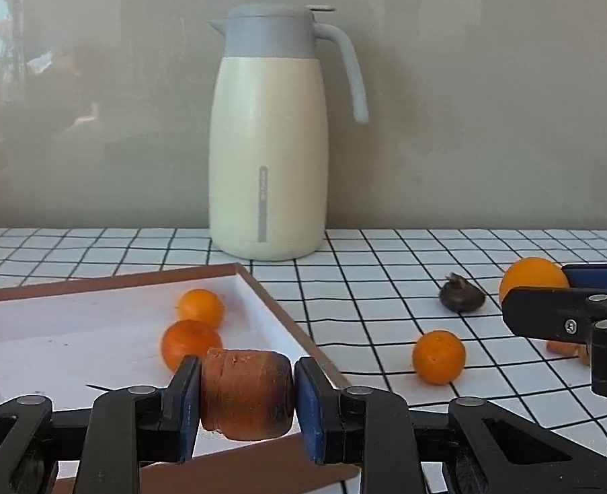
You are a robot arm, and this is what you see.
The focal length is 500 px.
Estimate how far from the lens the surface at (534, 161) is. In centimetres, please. 69.0
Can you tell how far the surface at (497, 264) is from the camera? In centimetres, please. 57.1
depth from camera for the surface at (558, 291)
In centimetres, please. 16.4
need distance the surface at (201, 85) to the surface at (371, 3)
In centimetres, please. 24.6
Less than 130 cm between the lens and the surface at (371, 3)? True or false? true
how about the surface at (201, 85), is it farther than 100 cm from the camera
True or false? false
